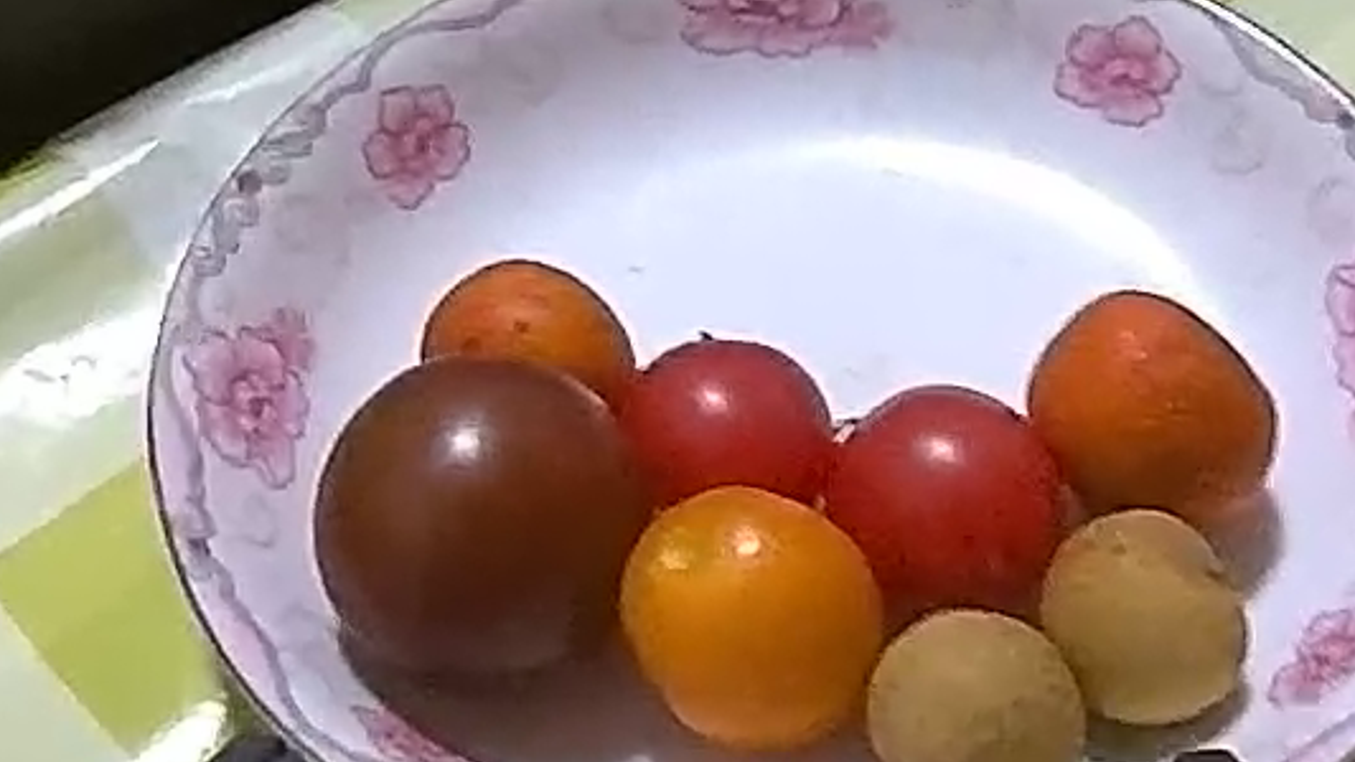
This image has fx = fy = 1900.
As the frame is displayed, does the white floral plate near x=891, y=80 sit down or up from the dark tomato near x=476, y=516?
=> up
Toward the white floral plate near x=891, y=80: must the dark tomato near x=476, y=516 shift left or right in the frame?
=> right
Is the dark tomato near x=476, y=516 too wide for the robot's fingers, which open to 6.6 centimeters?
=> no
